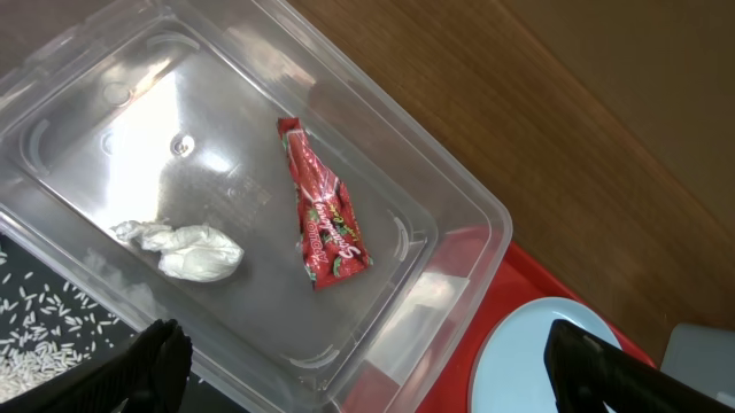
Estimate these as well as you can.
Query: If I'm looking through this camera, how far away is the spot at pixel (182, 224)? Answer in a sentence.
Result: The distance between the lens and the spot at pixel (182, 224) is 10.8 inches.
Query: Tell me how far into the scene the spot at pixel (26, 265) sits, measured from the camera. Answer in a sentence.
Result: The estimated depth of the spot at pixel (26, 265) from the camera is 9.5 inches.
Query: How much deeper does the spot at pixel (361, 339) sit in the image than the spot at pixel (565, 341)? Answer in a sentence.
Result: The difference in camera distance, the spot at pixel (361, 339) minus the spot at pixel (565, 341), is 8.5 inches.
